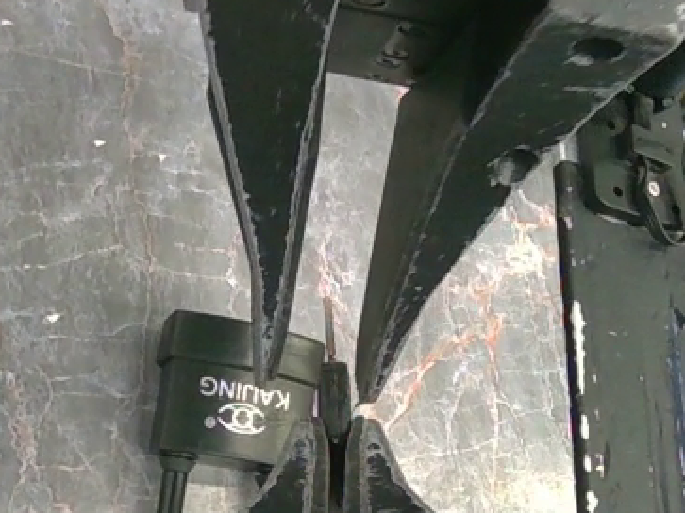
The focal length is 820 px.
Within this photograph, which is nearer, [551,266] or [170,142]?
[170,142]

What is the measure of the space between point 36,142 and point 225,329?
102 mm

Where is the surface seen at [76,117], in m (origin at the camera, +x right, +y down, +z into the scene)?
(-0.100, -0.051, 0.314)

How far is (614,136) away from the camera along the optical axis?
1.420 feet

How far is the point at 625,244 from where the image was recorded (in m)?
0.42

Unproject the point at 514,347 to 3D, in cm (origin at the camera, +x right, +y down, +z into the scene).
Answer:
(7.7, 4.1, 36.2)

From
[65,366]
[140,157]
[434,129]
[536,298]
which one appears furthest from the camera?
[536,298]

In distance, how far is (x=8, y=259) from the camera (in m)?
0.28

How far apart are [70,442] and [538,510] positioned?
19.2 cm

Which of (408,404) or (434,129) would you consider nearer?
(434,129)

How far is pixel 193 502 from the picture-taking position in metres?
0.28

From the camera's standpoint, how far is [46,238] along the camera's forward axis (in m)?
0.29

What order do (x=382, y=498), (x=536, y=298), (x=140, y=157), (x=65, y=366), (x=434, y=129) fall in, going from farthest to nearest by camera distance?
(x=536, y=298) > (x=140, y=157) > (x=65, y=366) > (x=434, y=129) > (x=382, y=498)

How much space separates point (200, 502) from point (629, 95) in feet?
1.03

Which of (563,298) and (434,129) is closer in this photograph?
(434,129)

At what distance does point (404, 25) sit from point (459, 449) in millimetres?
211

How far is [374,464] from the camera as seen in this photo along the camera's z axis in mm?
115

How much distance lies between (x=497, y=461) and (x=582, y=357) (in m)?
0.07

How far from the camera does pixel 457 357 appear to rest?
347 mm

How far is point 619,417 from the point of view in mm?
373

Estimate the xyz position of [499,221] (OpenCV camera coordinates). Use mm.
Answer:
(74, -16, 387)

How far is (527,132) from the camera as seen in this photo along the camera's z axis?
0.474 ft

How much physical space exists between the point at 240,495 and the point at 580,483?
15.8 cm
